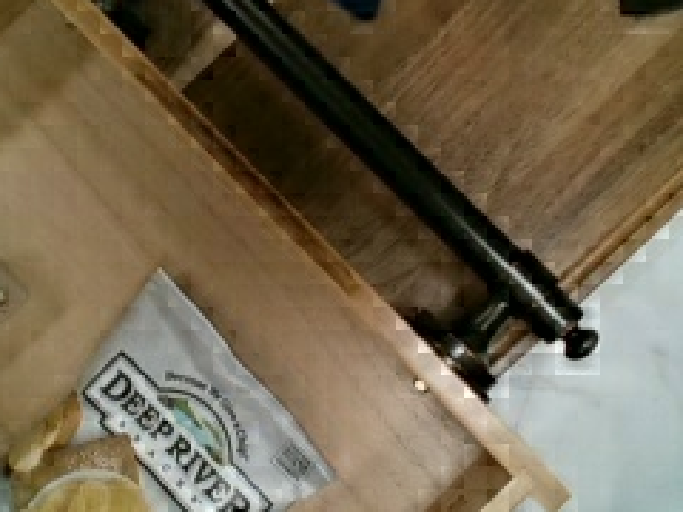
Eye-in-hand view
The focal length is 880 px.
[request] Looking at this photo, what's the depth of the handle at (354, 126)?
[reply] Roughly 39.0 cm.
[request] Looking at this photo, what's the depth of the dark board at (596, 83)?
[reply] Roughly 45.2 cm.
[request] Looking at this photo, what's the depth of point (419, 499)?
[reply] Roughly 43.2 cm.
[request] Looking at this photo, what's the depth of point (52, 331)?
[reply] Roughly 44.8 cm.
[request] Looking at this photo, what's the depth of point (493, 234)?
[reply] Roughly 38.3 cm.
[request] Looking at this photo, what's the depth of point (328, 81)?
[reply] Roughly 39.2 cm.
